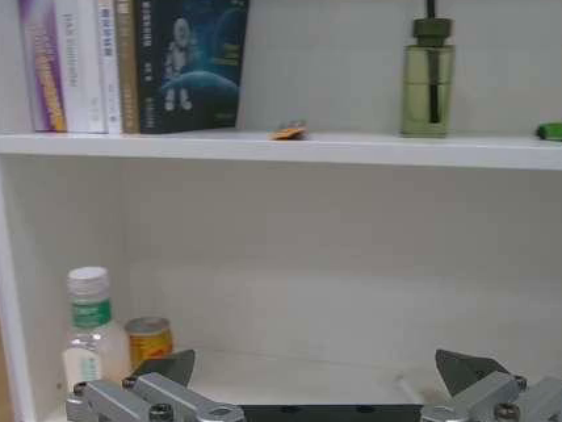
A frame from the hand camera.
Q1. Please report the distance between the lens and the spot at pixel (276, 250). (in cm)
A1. 75.1

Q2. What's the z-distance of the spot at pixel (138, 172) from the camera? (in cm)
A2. 77.5

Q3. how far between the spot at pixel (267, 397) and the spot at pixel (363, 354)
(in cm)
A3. 16.4

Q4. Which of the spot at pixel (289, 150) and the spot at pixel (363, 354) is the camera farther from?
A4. spot at pixel (363, 354)

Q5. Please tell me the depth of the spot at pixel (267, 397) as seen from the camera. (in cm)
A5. 67.5

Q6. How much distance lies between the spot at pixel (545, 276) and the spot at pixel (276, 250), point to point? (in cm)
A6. 36.6

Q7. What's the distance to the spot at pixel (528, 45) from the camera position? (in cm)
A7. 62.6

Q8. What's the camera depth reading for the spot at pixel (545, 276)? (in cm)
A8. 67.2

